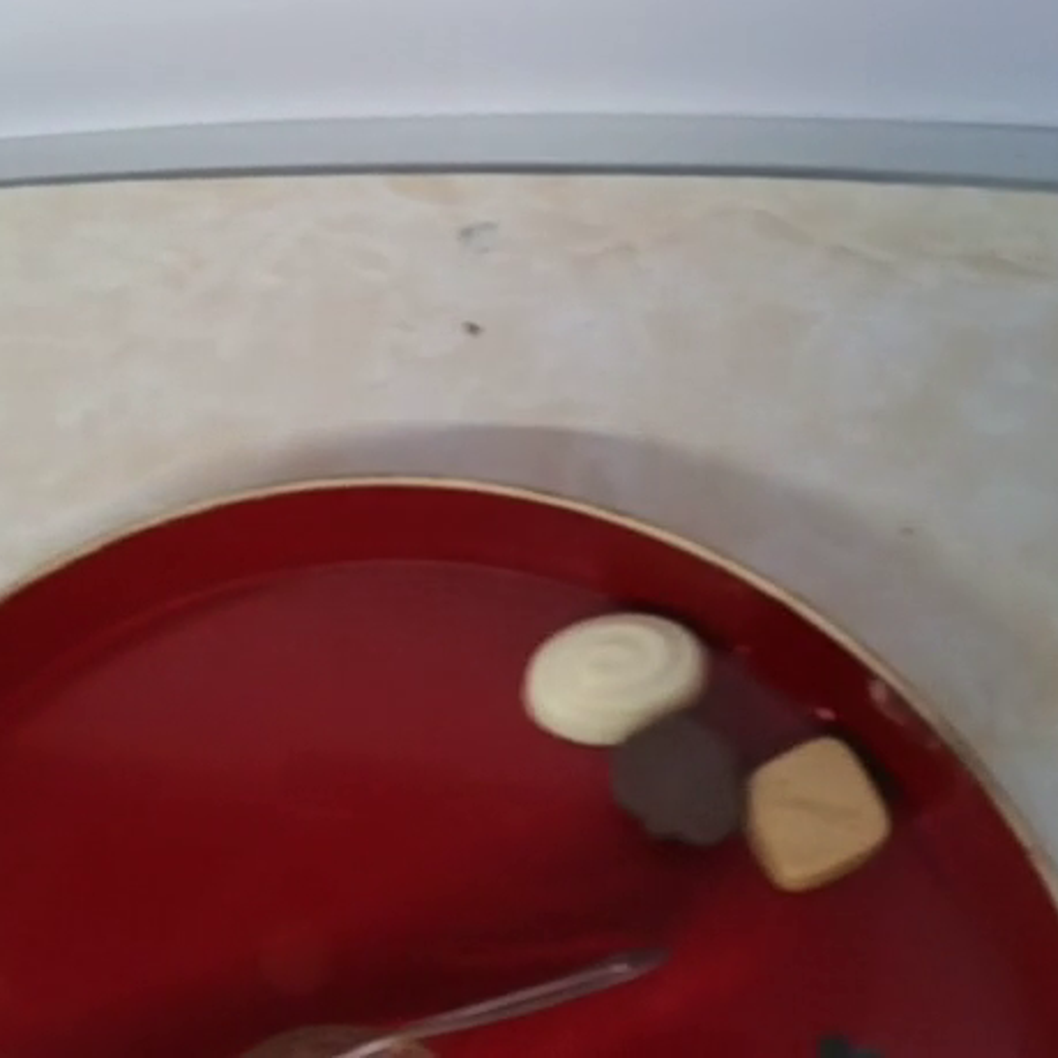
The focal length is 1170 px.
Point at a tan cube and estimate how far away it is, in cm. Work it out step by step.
Position in the image: (817, 810)
Opposite edges: (782, 754), (842, 874)
Size in the image = √((842 − 782)² + (874 − 754)²) = 134 px
Real size ≈ 2.7 cm
Distance = focal length × real size / size in the image = 1170 × 2.7 / 134 = 23.6 cm
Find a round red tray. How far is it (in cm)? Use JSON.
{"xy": [222, 791], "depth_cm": 26.1}
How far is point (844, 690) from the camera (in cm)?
22.7
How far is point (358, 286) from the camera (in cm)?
31.9
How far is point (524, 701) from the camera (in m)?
0.256
